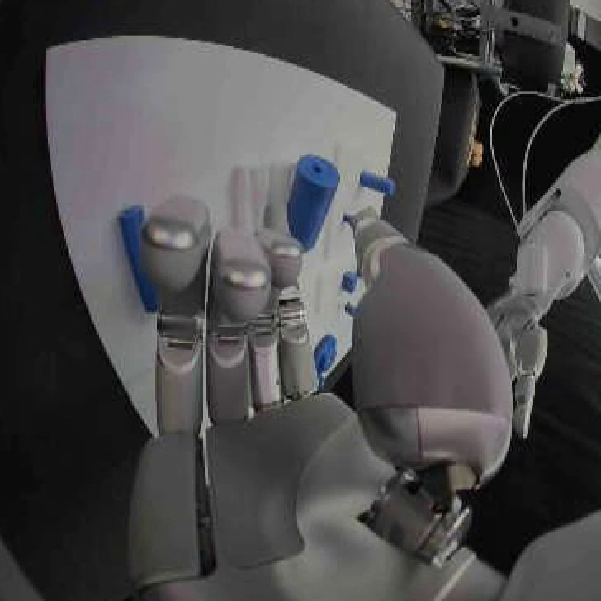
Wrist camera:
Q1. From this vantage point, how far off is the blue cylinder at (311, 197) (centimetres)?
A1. 16.3 centimetres.

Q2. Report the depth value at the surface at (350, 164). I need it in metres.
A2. 0.227 metres.

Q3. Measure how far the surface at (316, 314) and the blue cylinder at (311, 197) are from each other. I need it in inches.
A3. 6.0 inches.

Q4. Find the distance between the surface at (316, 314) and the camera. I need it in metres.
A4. 0.292 metres.

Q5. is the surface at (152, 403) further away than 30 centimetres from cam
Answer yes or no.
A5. No.

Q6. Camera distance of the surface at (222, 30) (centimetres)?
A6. 8.9 centimetres.

